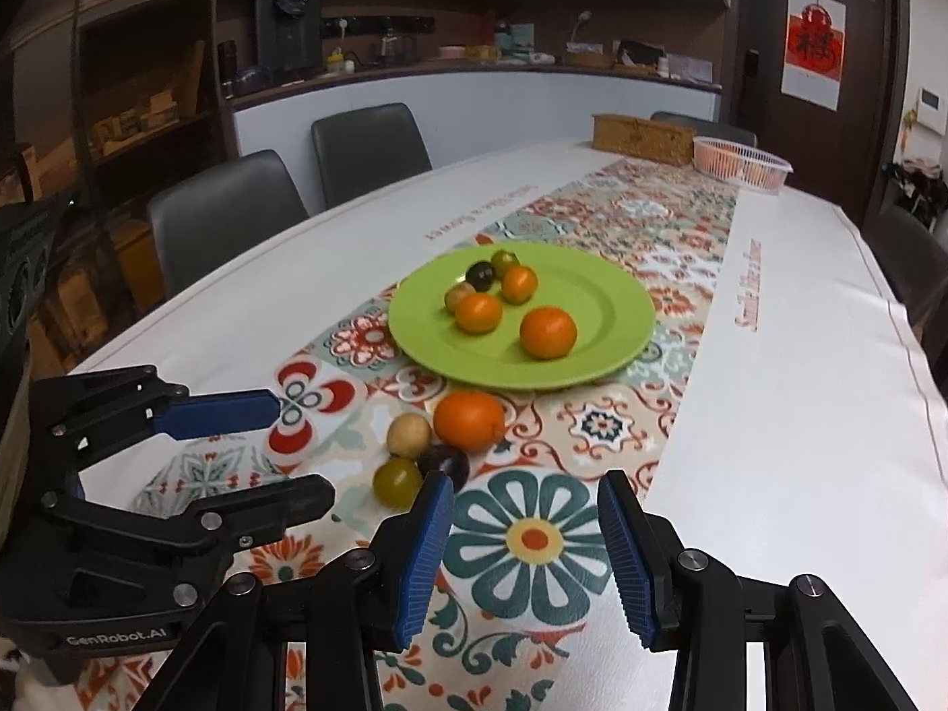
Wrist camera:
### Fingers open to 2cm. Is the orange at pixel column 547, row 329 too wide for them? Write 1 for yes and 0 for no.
1

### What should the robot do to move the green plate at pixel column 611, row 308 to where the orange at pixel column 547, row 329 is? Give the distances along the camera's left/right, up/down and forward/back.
left 5.8cm; down 2.5cm; back 6.3cm

